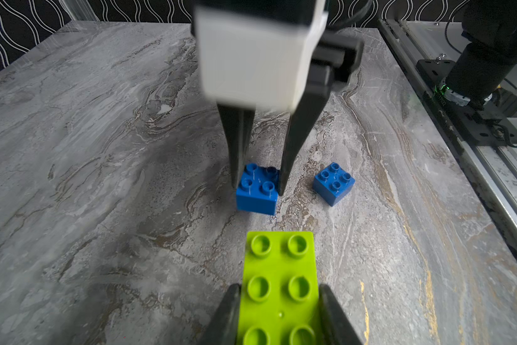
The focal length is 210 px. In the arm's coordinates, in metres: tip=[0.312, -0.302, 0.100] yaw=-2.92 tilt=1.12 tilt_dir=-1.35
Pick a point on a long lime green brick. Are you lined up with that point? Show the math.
Long lime green brick: at (278, 341)
Spot straight below the gripper: (282, 297)
Gap right in the picture ≈ 0.000 m
Gap up in the picture ≈ -0.015 m
Picture right, in the arm's axes = (cos(yaw), sin(yaw)) = (cos(-2.92), sin(-2.92)) = (-0.976, -0.220)
Picture up, in the arm's axes = (-sin(yaw), cos(yaw)) = (0.220, -0.976)
Move = gap right * picture right + gap up * picture up = 0.000 * (-0.976, -0.220) + (-0.015) * (0.220, -0.976) = (-0.003, 0.015) m
Target = tip + move = (0.312, -0.302) + (-0.003, 0.015) = (0.309, -0.287) m
Distance to move = sqrt((-0.003)^2 + 0.015^2) = 0.015 m
Lined up (within 0.02 m)? 0.015 < 0.02, so yes
